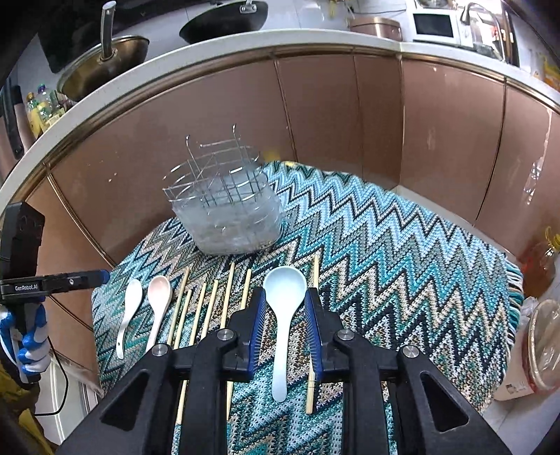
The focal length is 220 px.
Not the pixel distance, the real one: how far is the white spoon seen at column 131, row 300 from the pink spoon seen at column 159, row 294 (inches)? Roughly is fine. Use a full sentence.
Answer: The straight-line distance between the white spoon seen at column 131, row 300 and the pink spoon seen at column 159, row 294 is 3 in.
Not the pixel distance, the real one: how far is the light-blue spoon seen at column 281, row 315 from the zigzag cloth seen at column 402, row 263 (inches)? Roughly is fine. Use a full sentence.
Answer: The straight-line distance between the light-blue spoon seen at column 281, row 315 and the zigzag cloth seen at column 402, row 263 is 6 in.
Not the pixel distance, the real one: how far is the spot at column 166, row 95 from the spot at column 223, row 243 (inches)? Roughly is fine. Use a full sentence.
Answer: The straight-line distance between the spot at column 166, row 95 and the spot at column 223, row 243 is 13 in.
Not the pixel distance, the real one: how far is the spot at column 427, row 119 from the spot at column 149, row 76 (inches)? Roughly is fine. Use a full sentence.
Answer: The straight-line distance between the spot at column 427, row 119 and the spot at column 149, row 76 is 37 in.
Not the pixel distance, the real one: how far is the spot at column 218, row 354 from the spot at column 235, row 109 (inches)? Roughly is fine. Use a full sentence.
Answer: The straight-line distance between the spot at column 218, row 354 and the spot at column 235, row 109 is 19 in.
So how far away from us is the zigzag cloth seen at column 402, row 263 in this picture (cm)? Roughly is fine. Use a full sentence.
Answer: The camera is separated from the zigzag cloth seen at column 402, row 263 by 25 cm.
